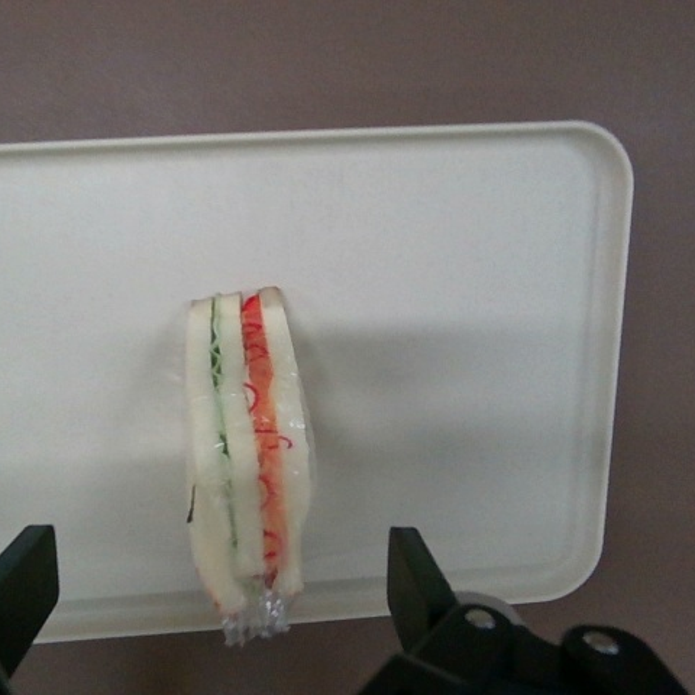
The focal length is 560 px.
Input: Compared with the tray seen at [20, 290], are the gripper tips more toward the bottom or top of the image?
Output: Bottom.
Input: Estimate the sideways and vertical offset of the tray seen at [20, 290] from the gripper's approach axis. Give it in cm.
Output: Left: 11.1 cm, up: 6.4 cm.
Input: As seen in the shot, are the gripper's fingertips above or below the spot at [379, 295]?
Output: Below.
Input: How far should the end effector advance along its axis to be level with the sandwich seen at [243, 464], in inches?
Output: Approximately 2.6 in.
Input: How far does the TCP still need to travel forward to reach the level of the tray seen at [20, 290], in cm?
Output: Approximately 13.0 cm.
